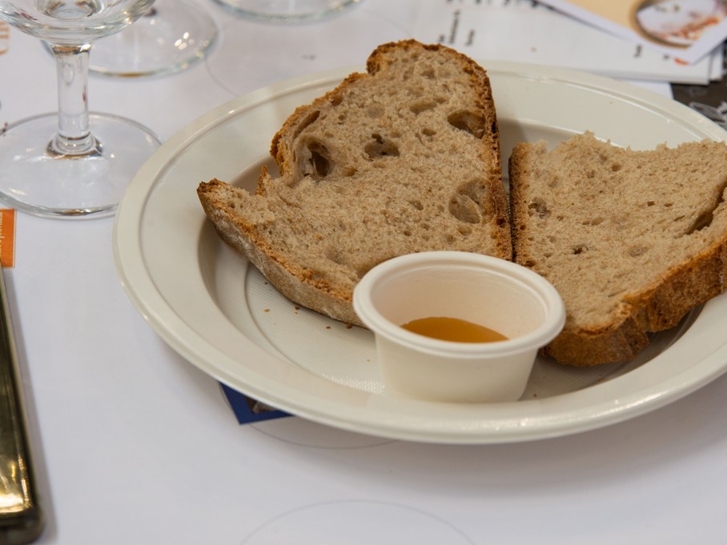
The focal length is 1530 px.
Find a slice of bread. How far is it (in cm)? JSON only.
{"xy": [372, 178], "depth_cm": 52.5}
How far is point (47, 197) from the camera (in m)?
0.53
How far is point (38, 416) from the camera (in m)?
0.46
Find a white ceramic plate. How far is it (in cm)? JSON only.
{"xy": [339, 353], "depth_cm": 48.0}
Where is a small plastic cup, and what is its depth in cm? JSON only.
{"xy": [466, 302], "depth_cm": 46.4}
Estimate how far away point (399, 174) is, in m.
0.53
